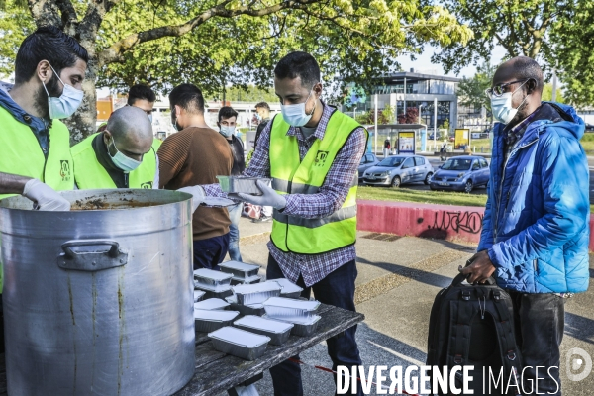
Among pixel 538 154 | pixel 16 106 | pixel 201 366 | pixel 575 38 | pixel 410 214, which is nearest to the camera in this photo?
pixel 201 366

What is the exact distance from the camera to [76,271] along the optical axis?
1.26 m

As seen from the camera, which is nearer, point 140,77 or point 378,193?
point 378,193

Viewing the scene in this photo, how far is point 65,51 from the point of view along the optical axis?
2.15 meters

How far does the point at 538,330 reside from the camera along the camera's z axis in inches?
98.7

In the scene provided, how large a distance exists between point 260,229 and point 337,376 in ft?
22.1

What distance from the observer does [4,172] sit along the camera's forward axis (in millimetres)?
1798

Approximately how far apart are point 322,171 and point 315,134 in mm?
221

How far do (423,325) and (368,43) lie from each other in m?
7.07

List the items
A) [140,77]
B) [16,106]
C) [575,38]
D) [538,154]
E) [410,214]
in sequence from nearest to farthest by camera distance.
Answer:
[16,106] → [538,154] → [410,214] → [575,38] → [140,77]

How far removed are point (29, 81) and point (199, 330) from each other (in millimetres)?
1249

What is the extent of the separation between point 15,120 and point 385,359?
10.4 ft

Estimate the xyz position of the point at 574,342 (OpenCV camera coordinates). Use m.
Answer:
(2.32, 1.20, 4.34)

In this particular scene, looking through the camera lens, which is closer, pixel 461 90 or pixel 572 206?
pixel 572 206

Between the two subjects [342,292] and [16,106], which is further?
[342,292]

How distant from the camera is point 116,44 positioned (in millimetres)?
7586

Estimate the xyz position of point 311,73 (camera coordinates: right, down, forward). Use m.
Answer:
(0.07, -0.64, 2.68)

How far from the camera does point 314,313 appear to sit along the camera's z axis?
2.04 m

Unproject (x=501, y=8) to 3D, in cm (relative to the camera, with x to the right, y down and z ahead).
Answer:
(530, -492, 1345)

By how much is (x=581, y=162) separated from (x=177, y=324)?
201 centimetres

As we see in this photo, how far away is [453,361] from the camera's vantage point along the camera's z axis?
8.36 ft

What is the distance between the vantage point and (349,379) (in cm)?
266

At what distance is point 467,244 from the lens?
26.6 ft
